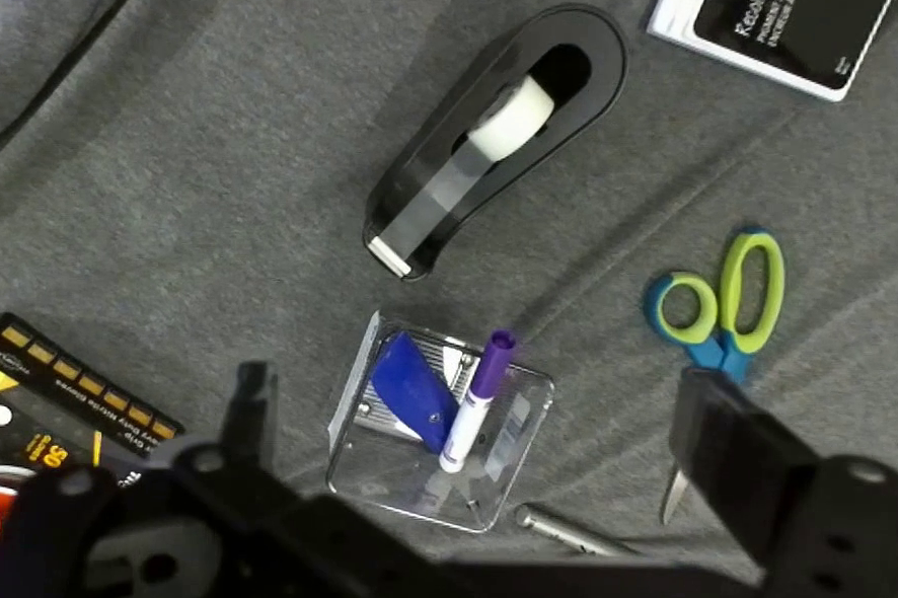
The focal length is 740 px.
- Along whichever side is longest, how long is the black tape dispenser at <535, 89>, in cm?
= 16.0
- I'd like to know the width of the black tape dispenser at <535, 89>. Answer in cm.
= 5.8
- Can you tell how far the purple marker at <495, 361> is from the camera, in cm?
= 36.8
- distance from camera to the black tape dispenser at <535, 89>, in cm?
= 37.2
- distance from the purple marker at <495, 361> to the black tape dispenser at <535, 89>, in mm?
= 137
